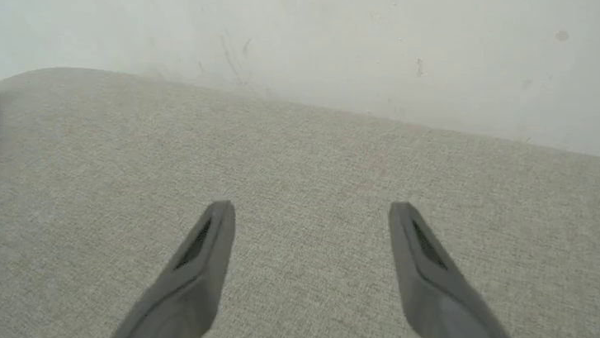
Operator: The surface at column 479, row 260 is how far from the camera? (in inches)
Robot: ~8.1 in
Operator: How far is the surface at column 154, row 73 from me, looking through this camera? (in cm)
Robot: ~67.7 cm
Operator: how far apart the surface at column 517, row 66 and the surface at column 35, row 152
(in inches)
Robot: ~17.2 in
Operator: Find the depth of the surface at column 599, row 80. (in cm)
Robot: ~35.3 cm
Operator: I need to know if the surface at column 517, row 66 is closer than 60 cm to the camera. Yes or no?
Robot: Yes
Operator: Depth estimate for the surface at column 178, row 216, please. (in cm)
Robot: ~25.1 cm
